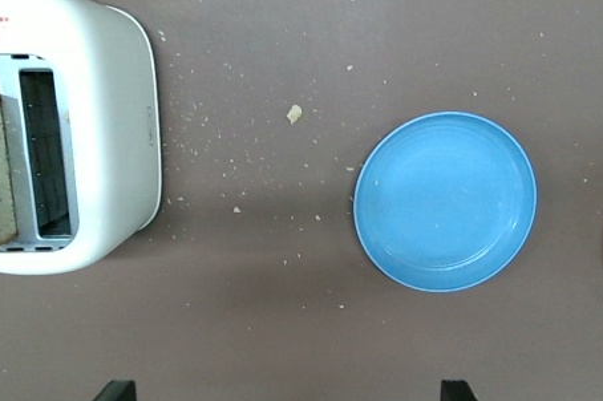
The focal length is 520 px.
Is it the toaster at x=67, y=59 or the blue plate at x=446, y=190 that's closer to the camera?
The toaster
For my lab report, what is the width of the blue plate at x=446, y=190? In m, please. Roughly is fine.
0.20 meters
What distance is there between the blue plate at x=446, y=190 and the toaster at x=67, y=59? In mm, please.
391 millimeters
